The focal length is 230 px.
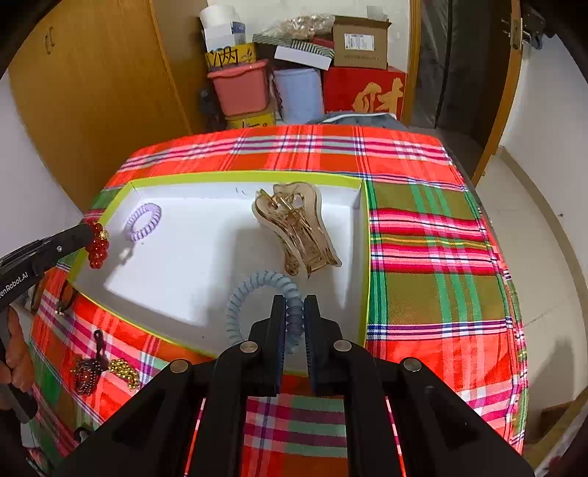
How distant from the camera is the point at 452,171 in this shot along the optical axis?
225 millimetres

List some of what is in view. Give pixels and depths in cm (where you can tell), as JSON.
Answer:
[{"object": "black cord", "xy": [64, 299]}, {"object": "cloth", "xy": [434, 257], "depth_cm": 16.4}, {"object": "purple spiral hair tie", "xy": [143, 222]}, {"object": "pale blue spiral hair tie", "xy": [257, 293]}]

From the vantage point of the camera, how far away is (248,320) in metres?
0.15

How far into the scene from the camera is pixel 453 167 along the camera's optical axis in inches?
9.03

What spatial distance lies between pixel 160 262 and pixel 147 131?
24.80 inches

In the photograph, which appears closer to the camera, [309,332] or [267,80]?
[309,332]

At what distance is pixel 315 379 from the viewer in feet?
0.21

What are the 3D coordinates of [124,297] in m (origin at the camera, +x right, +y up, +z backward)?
(-0.160, -0.049, -0.167)

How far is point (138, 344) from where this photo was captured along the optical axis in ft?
0.47

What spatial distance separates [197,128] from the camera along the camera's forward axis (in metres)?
0.64

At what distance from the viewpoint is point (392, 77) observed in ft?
2.41

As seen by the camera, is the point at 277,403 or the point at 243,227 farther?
the point at 243,227

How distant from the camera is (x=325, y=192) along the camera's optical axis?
194 mm

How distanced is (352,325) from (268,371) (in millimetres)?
88

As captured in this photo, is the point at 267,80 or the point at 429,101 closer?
the point at 267,80

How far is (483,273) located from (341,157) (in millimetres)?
202

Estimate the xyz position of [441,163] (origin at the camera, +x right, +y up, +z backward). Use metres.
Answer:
(0.196, 0.110, -0.236)

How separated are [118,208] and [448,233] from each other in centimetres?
36.6
